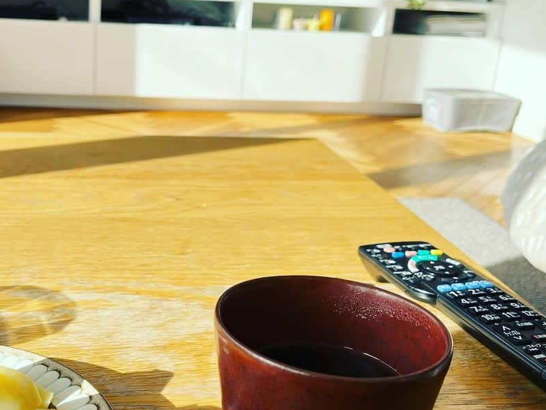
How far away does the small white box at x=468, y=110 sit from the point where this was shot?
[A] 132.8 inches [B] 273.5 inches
A
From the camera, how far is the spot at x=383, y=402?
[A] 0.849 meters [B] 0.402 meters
B
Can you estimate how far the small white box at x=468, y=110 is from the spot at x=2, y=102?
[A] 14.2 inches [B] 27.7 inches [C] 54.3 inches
C
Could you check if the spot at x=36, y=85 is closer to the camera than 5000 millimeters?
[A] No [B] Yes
B
